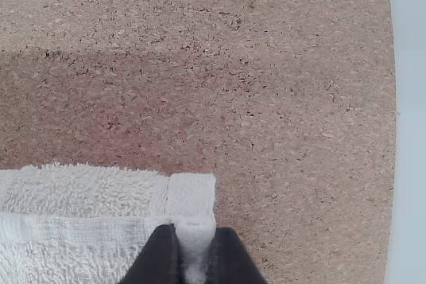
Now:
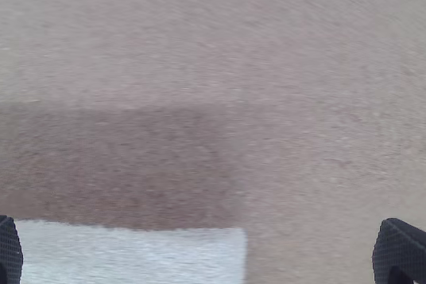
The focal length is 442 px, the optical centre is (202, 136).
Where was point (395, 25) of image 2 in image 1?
out of view
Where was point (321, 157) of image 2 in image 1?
[22, 42]
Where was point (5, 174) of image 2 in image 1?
out of view
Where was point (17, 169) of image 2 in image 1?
out of view
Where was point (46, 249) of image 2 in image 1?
out of view
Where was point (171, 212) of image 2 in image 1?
out of view
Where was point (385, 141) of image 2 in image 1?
[118, 26]
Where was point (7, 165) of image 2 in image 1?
out of view
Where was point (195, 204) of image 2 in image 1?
out of view
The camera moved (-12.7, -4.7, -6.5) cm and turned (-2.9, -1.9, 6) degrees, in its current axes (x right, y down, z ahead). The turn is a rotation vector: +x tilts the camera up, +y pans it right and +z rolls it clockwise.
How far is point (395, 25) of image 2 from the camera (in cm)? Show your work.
Same point in image 1: out of view, so can't triangulate
Depth by eye: about 21.6 cm
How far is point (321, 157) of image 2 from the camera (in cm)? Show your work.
Same point in image 1: (22, 42)
Lens distortion: too large to triangulate
Depth by eye: about 21.5 cm
